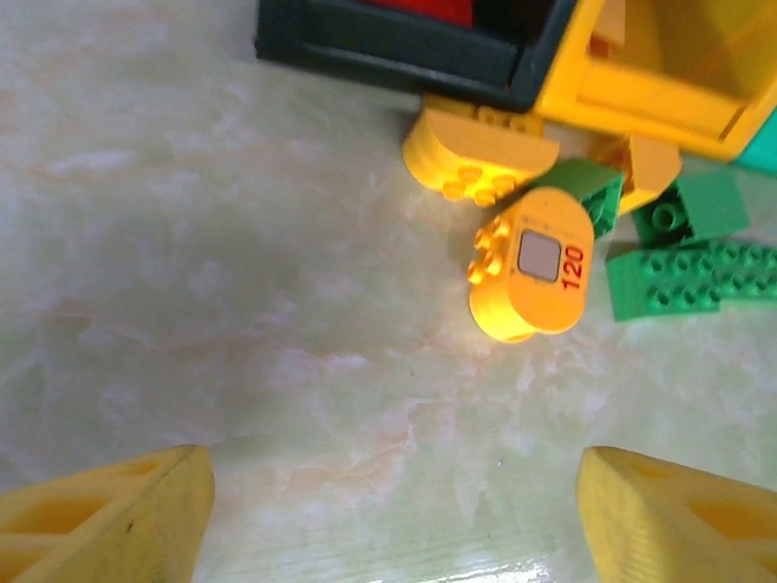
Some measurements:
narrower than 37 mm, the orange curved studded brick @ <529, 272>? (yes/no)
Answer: no
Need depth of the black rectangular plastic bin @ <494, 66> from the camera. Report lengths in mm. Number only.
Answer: 199
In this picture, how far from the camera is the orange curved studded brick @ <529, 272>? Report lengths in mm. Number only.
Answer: 191
